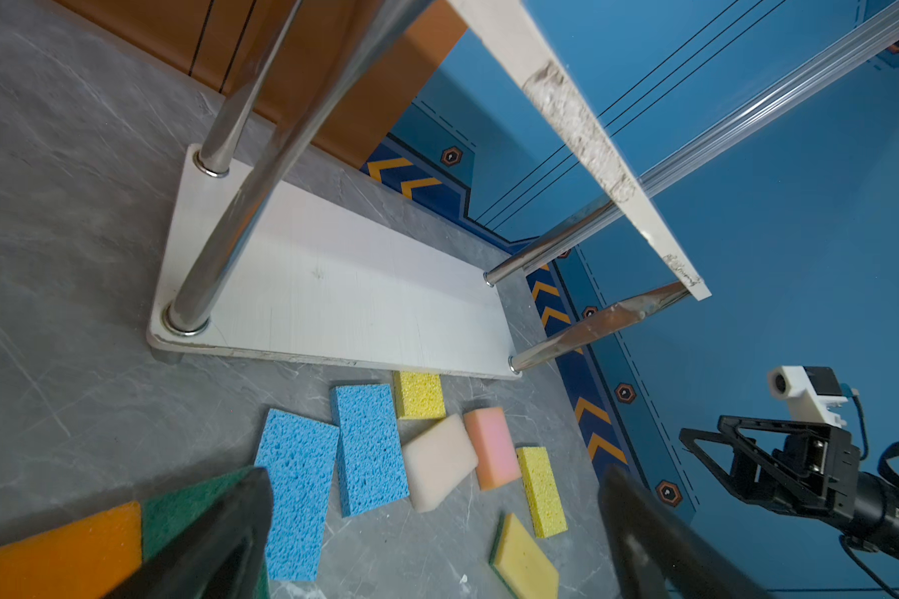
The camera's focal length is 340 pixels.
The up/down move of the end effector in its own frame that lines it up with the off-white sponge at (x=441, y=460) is 0.274 m down.
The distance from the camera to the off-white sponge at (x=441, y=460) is 0.419 m.
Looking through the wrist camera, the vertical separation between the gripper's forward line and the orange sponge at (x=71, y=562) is 0.136 m down.
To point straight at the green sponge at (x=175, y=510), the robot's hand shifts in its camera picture down.
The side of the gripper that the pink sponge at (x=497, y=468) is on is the right.
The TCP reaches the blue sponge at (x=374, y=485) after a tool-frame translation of 0.063 m left, 0.242 m down and 0.173 m forward.
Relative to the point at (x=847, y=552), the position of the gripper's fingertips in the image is higher.
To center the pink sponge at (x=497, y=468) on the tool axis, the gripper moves 0.091 m right and 0.337 m down.
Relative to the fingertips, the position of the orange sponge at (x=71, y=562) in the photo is lower.
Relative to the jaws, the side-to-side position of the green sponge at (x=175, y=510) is 0.183 m left.
